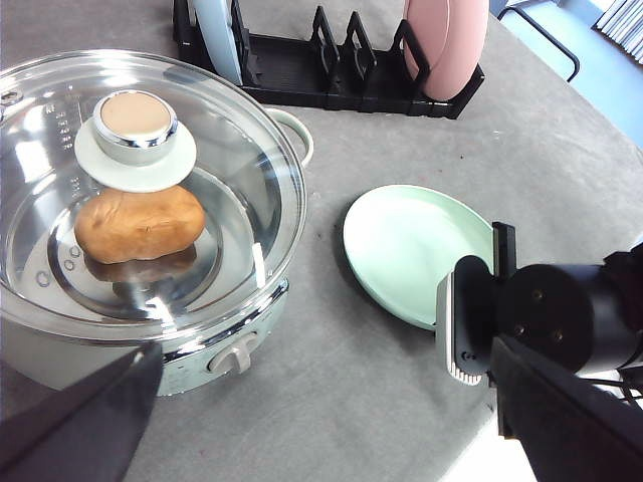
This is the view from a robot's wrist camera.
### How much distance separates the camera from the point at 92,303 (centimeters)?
about 36.5 cm

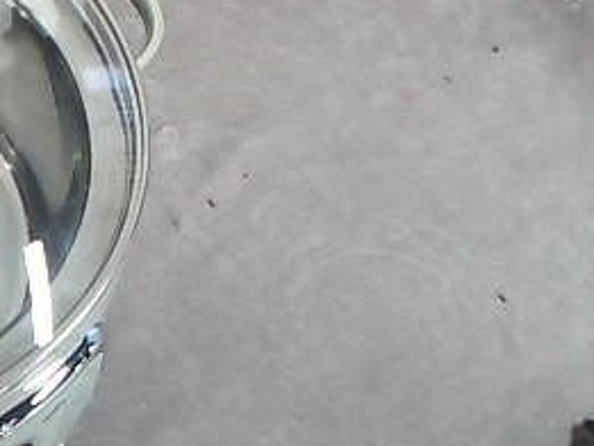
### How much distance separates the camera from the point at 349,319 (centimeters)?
about 52.1 cm

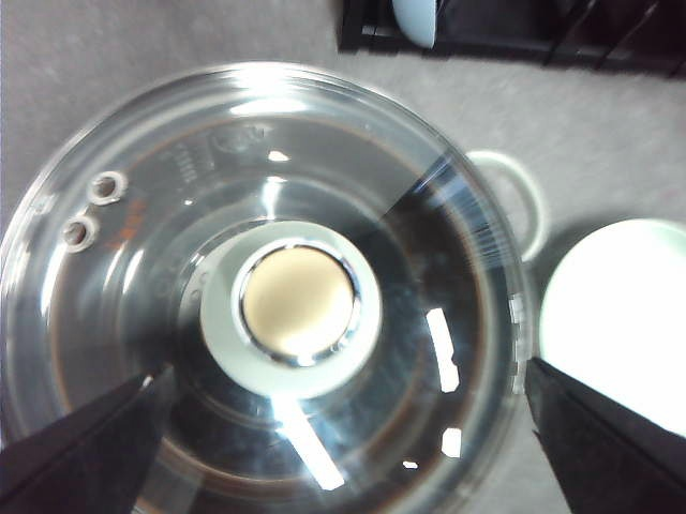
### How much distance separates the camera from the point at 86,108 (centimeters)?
about 36.0 cm

